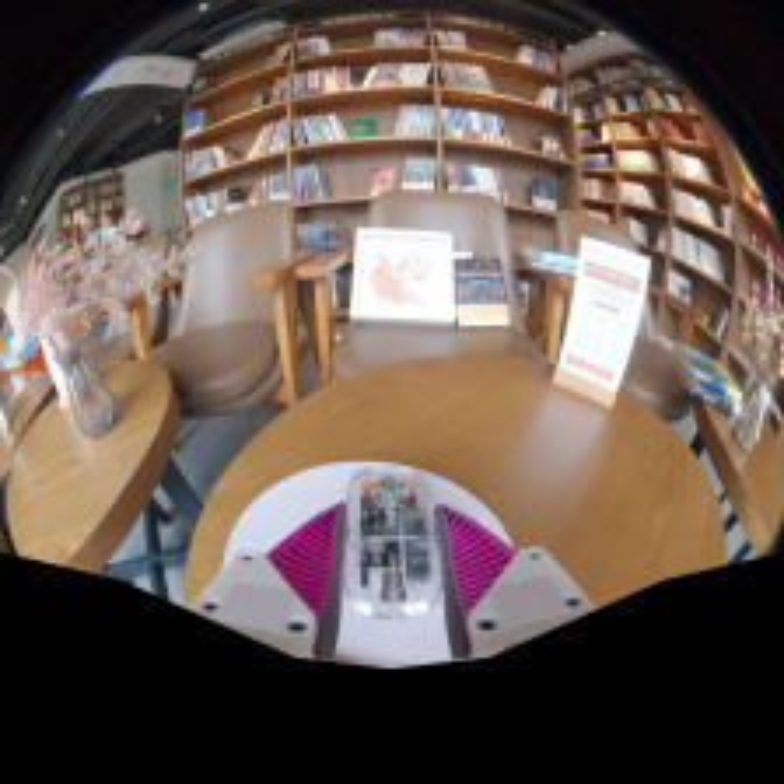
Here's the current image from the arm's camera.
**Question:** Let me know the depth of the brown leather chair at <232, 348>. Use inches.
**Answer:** I'd say 30.4 inches.

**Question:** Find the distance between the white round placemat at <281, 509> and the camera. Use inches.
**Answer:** It's about 9.7 inches away.

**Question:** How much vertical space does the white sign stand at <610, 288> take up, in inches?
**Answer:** Its top is 8.3 inches up.

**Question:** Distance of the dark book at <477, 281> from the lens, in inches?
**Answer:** 33.2 inches.

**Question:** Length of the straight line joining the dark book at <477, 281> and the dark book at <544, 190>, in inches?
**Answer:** Straight line: 53.7 inches.

